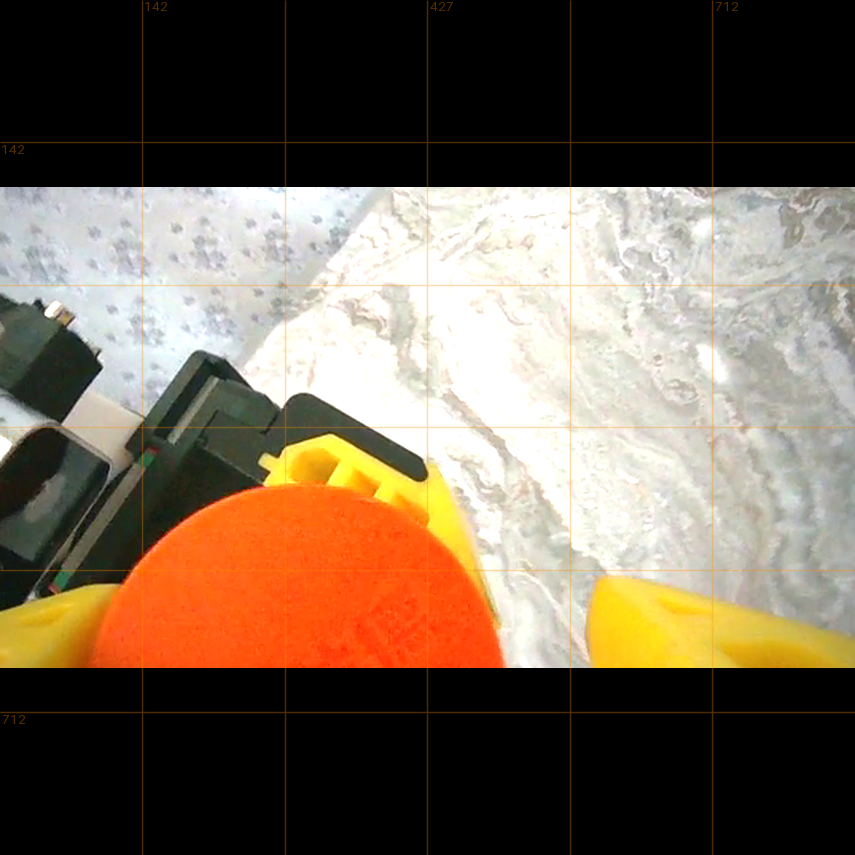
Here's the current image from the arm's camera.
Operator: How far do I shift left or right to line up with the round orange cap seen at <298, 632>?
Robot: left by 0.8 cm
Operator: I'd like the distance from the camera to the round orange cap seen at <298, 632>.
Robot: roughly 7.6 cm
